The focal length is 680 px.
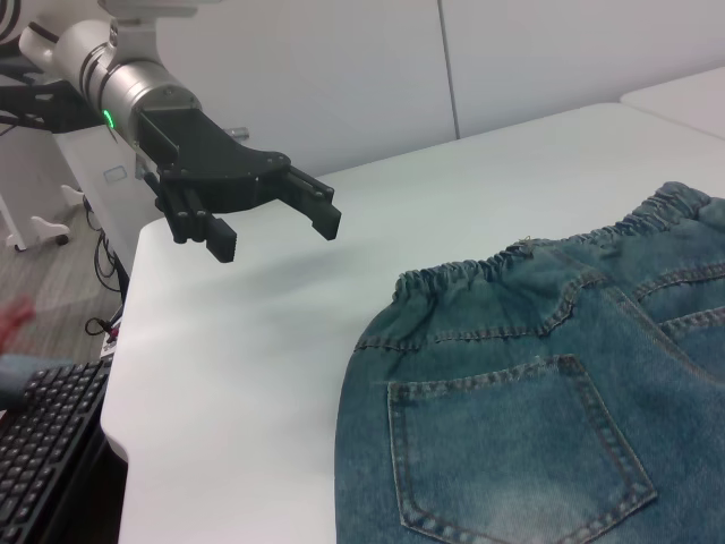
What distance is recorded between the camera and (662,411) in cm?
36.8

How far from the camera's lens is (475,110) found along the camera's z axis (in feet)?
2.744

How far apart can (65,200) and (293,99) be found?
6.620 feet

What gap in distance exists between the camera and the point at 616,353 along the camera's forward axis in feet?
1.359

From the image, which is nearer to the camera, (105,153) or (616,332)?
(616,332)

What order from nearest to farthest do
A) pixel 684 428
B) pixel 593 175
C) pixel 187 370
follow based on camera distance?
1. pixel 684 428
2. pixel 187 370
3. pixel 593 175

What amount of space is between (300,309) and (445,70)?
1.304ft

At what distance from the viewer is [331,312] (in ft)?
1.750

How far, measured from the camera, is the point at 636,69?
0.856 meters

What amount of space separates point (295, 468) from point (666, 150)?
498 millimetres

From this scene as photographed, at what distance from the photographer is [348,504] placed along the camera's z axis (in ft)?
1.189

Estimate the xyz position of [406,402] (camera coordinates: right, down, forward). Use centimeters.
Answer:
(2.2, 7.8, 41.5)

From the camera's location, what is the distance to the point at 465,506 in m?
0.347

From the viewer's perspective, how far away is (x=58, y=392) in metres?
0.553

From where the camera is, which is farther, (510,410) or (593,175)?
(593,175)

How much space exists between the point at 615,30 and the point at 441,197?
33.4cm

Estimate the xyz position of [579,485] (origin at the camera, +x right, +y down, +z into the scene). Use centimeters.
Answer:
(10.4, 10.5, 34.4)

